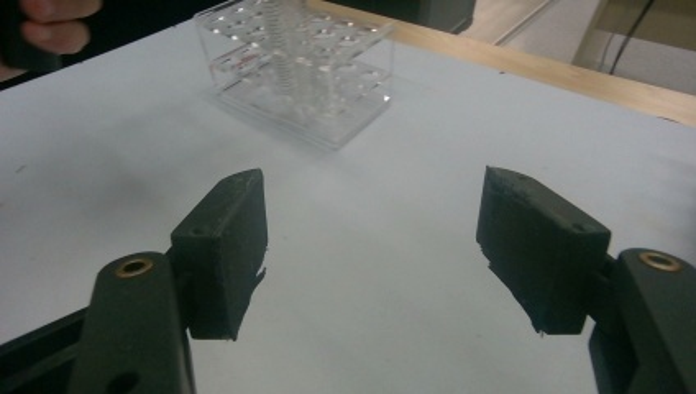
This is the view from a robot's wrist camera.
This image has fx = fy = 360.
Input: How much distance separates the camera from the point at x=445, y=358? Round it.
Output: 18 cm
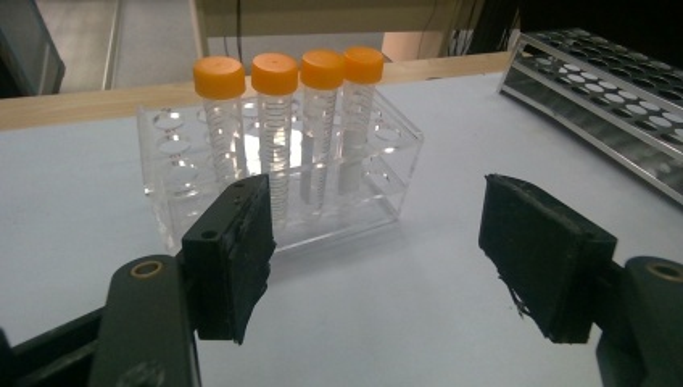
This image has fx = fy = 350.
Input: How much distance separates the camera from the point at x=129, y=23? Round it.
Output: 227 cm
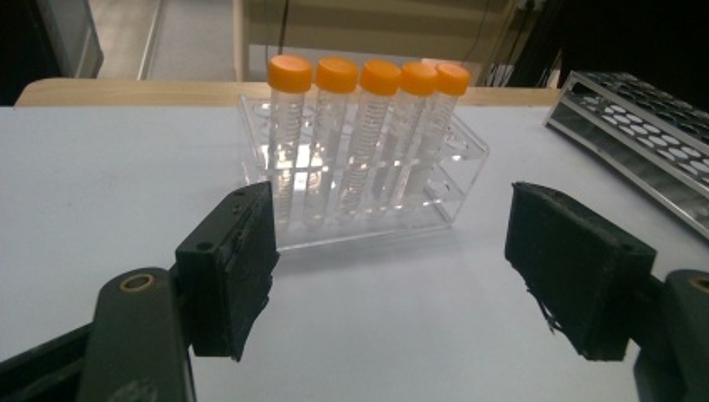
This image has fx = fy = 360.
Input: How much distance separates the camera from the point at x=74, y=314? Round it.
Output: 18 cm
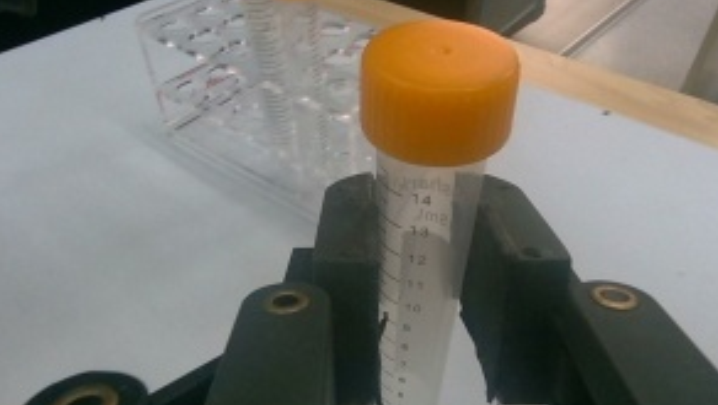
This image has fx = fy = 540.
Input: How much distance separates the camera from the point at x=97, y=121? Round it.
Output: 36 cm
